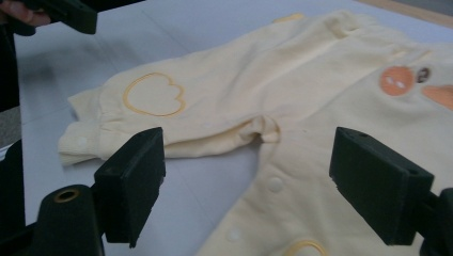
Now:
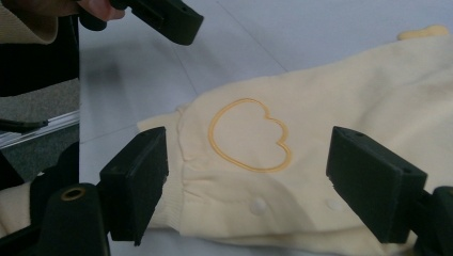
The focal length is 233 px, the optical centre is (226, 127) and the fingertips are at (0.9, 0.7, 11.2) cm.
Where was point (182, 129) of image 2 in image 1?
[101, 94]
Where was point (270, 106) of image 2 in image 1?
[173, 76]
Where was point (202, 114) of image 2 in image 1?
[117, 85]
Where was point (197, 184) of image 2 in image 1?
[110, 123]
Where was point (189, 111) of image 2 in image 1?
[107, 84]
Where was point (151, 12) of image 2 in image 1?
[56, 10]
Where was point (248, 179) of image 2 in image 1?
[149, 120]
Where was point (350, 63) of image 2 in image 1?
[235, 43]
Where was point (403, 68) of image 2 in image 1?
[268, 42]
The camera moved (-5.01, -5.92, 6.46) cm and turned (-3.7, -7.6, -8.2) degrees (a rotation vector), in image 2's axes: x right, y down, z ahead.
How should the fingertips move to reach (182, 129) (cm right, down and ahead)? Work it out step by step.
In image 1: (101, 94)
Lens distortion: small
Without the rotation = (101, 94) rotated by (3.7, 7.6, 8.2) degrees = (144, 66)
Shift in y = 66 - 129 = -63 px
Pixels from centre = 66 - 127 = -61 px
Depth = (focal length * move down - pixels from centre * move ahead) / shift = (233 * (-5.92) - (-61) * 6.46) / (-63) = (-1379.36 - (-394.06)) / (-63) = -985.3 / (-63) = 15.6 cm
Right of the camera = (x - centre x) * depth / focal length = (182 - 226) * 15.6 / 233 = -2.9 cm
Down from the camera = (y - centre y) * depth / focal length = (129 - 127) * 15.6 / 233 = 0.1 cm
Offset = (right, down, depth) - fingertips = (-2.9, 0.1, 15.6) - (0.9, 0.7, 11.2) = (-3.8, -0.6, 4.4) cm
Would closing now pinch that exact spot? no
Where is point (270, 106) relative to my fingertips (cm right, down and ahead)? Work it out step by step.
In image 1: (173, 76)
Lens distortion: small
Without the rotation = (173, 76) rotated by (3.7, 7.6, 8.2) degrees = (213, 56)
Shift in x = 213 - 270 = -57 px
Pixels from centre = 213 - 226 = -13 px
Depth = (focal length * move right - pixels from centre * move ahead) / shift = (233 * (-5.01) - (-13) * 6.46) / (-57) = (-1167.33 - (-83.98)) / (-57) = -1083.35 / (-57) = 19.0 cm
Right of the camera = (x - centre x) * depth / focal length = (270 - 226) * 19.0 / 233 = 3.6 cm
Down from the camera = (y - centre y) * depth / focal length = (106 - 127) * 19.0 / 233 = -1.7 cm
Offset = (right, down, depth) - fingertips = (3.6, -1.7, 19.0) - (0.9, 0.7, 11.2) = (2.7, -2.4, 7.8) cm
Would closing now pinch that exact spot? no
